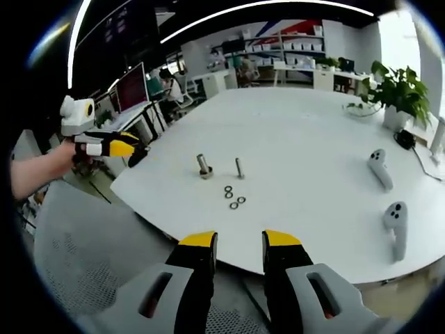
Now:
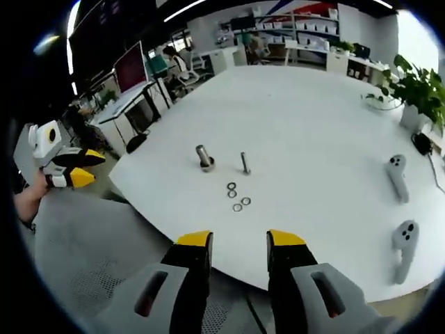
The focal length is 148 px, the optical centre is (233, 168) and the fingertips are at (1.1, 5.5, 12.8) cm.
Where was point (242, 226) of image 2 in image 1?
[239, 220]
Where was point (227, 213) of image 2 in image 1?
[225, 211]
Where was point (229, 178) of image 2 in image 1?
[225, 182]
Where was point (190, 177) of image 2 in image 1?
[190, 184]
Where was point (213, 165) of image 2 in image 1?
[211, 172]
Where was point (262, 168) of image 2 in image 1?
[255, 172]
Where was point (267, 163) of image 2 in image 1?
[258, 168]
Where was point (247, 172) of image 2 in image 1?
[242, 176]
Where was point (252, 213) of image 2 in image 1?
[248, 209]
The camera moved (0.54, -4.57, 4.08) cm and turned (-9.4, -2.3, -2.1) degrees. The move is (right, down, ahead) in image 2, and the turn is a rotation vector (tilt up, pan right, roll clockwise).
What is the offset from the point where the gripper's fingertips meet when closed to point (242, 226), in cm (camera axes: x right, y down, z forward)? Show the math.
Match in image 1: (239, 220)
Lens distortion: small
Corrected for the turn = (239, 220) rotated by (9.4, 2.3, 2.1) degrees = (243, 194)
Disparity in y = 194 - 226 = -32 px
Pixels from centre = 194 - 168 = 26 px
Depth = (focal length · move down - pixels from centre · move ahead) / disparity = (148 · (-4.57) - 26 · 4.08) / (-32) = (-676.36 - 106.08) / (-32) = -782.44 / (-32) = 24.5 cm
Right of the camera ≈ 1.5 cm
Down from the camera ≈ 10.2 cm
Offset = (right, down, depth) - fingertips = (1.5, 10.2, 24.5) - (1.1, 5.5, 12.8) = (0.4, 4.7, 11.7) cm
Is that point where the fingertips would close? no
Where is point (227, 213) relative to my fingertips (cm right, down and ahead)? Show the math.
Match in image 1: (225, 211)
Lens distortion: small
Corrected for the turn = (225, 211) rotated by (9.4, 2.3, 2.1) degrees = (230, 185)
Disparity in y = 185 - 213 = -28 px
Pixels from centre = 185 - 168 = 17 px
Depth = (focal length · move down - pixels from centre · move ahead) / disparity = (148 · (-4.57) - 17 · 4.08) / (-28) = (-676.36 - 69.36) / (-28) = -745.72 / (-28) = 26.6 cm
Right of the camera ≈ -1.2 cm
Down from the camera ≈ 8.4 cm
Offset = (right, down, depth) - fingertips = (-1.2, 8.4, 26.6) - (1.1, 5.5, 12.8) = (-2.3, 2.9, 13.8) cm
Is that point where the fingertips would close? no
